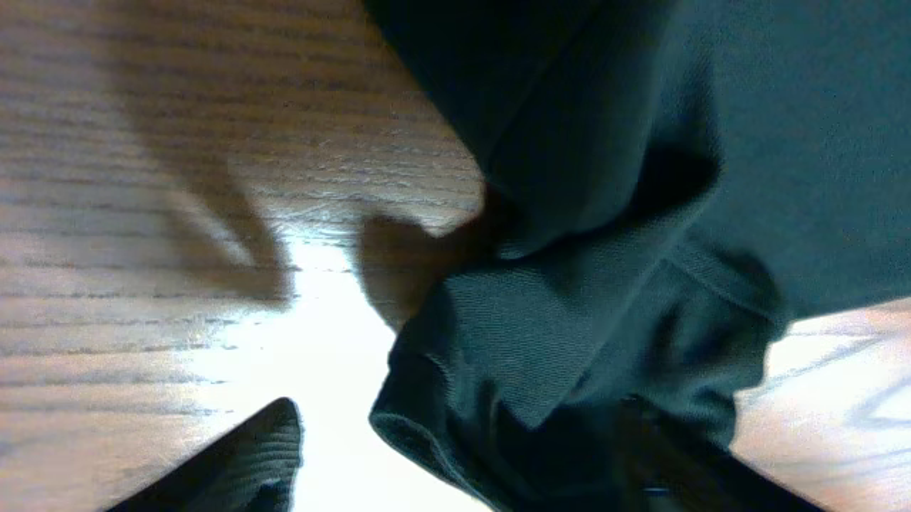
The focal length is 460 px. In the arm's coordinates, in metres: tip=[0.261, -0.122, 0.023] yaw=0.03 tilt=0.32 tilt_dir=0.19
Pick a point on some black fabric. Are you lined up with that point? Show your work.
Black fabric: at (681, 127)
Spot straight below the gripper: (453, 419)
Offset right in the image ≈ 0.071 m
Offset up in the image ≈ 0.053 m
Image right, in the arm's axes = (cos(yaw), sin(yaw)) = (cos(0.03), sin(0.03)) = (1.000, 0.030)
Image up, in the arm's axes = (-sin(yaw), cos(yaw)) = (-0.030, 1.000)
Move = offset right × image right + offset up × image up = 0.071 × (1.000, 0.030) + 0.053 × (-0.030, 1.000) = (0.069, 0.055) m
Goal = tip + move = (0.261, -0.122) + (0.069, 0.055) = (0.330, -0.067) m
Distance to move = √(0.069² + 0.055²) = 0.088 m
Lined up (within 0.02 m)? 0.088 ≥ 0.02, so no
